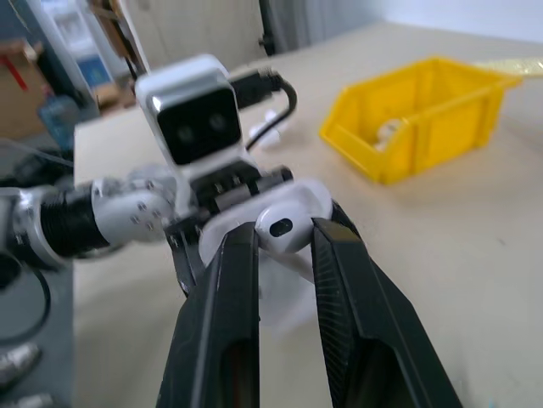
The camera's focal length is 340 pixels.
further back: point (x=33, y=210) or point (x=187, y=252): Point (x=33, y=210)
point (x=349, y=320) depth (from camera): 6.1 cm
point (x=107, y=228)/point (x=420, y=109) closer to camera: Point (x=107, y=228)
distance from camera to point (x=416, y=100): 43.2 cm
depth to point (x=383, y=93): 41.2 cm
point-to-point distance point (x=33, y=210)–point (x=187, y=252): 15.8 cm
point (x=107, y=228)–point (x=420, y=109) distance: 39.8 cm
